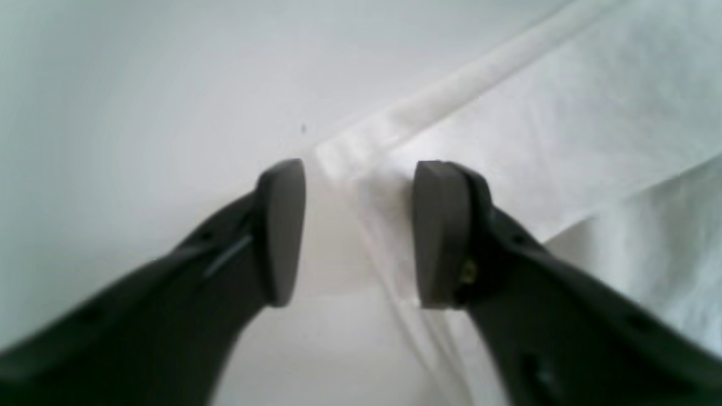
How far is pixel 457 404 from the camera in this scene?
163 millimetres

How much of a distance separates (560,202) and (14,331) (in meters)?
0.335

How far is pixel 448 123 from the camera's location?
14.2cm

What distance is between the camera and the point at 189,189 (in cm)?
18.0

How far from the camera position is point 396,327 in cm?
16.3

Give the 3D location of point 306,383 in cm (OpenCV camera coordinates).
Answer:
(-2.9, 9.7, 18.3)

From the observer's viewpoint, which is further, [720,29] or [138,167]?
[138,167]

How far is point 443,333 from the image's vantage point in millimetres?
158

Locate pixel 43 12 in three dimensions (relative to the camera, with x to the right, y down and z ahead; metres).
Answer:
(-0.174, -0.105, 0.187)

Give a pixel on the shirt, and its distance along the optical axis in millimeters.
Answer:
(521, 135), 136 millimeters

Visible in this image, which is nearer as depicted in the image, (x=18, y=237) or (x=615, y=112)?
(x=615, y=112)

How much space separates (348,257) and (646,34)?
0.472ft

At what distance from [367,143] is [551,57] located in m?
0.078

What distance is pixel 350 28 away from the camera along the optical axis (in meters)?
0.145

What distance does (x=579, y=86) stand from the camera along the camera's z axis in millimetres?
127

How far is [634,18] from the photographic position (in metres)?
0.119

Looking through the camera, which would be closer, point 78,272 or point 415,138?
point 415,138

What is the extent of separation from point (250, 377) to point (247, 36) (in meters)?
0.179
